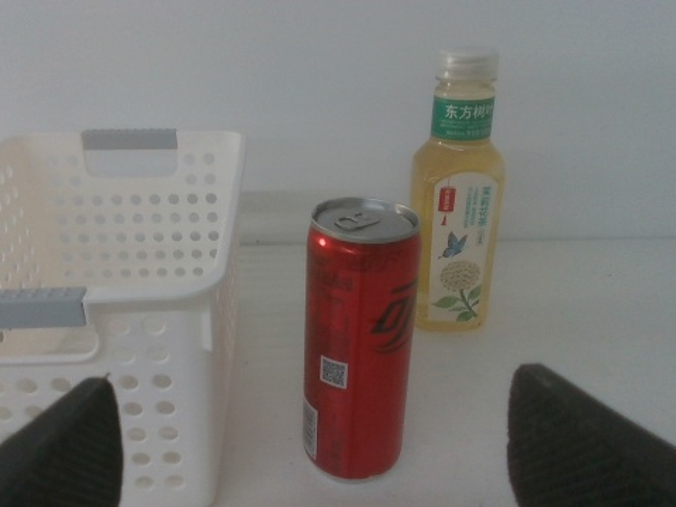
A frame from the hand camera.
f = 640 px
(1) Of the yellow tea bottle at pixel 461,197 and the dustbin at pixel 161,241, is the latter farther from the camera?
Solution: Yes
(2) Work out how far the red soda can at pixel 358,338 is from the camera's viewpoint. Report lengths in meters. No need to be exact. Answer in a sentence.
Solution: Measured from the camera, the red soda can at pixel 358,338 is 0.31 m away.
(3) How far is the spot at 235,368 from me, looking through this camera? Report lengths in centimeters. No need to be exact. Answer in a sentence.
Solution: Measured from the camera, the spot at 235,368 is 46 cm away.
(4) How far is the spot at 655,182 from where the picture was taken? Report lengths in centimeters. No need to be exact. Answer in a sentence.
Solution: The spot at 655,182 appears at a camera distance of 65 cm.
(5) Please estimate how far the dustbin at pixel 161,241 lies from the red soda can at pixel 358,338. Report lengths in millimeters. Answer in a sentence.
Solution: The actual distance between the dustbin at pixel 161,241 and the red soda can at pixel 358,338 is close to 268 mm.
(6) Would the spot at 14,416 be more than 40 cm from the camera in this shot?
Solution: No
